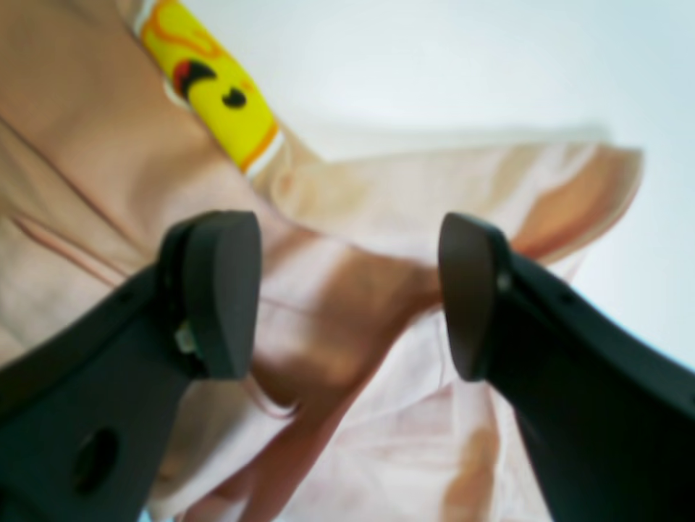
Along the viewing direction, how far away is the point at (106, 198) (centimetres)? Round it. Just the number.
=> 16
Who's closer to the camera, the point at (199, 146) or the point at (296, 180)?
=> point at (296, 180)
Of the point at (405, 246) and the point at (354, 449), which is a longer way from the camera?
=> point at (354, 449)
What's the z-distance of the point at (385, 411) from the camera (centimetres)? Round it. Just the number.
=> 17
